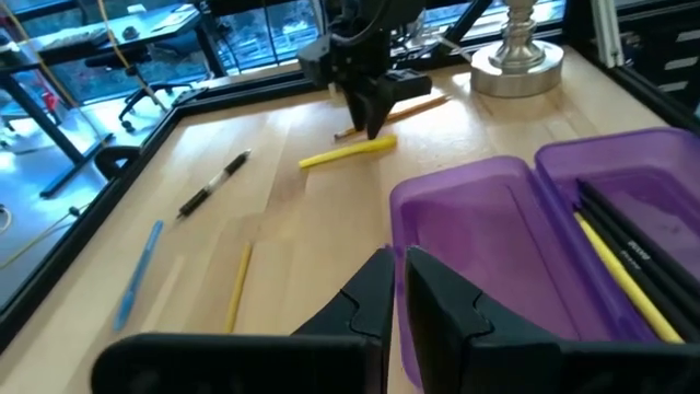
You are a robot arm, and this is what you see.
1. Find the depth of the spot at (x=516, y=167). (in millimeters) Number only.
361
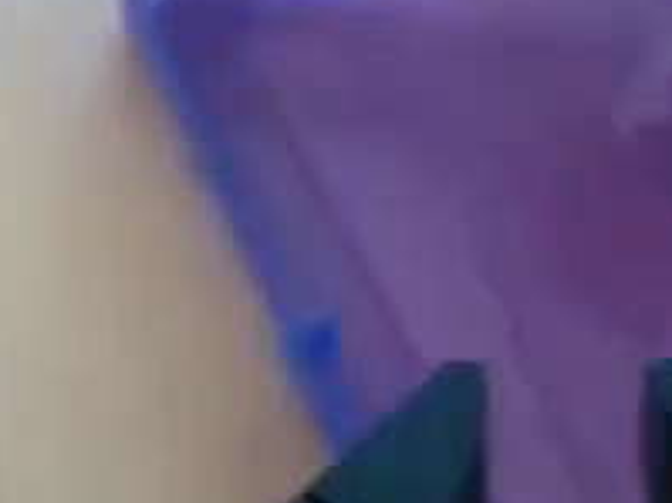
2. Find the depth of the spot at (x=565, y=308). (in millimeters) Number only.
179
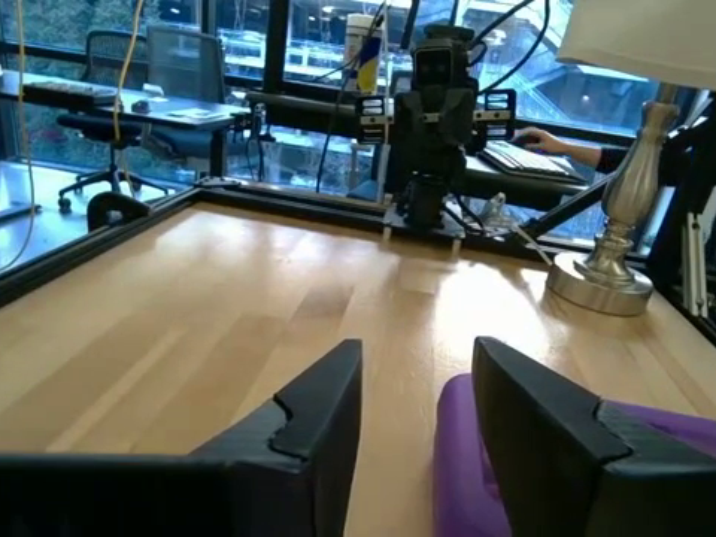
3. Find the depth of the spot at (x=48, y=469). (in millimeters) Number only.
35
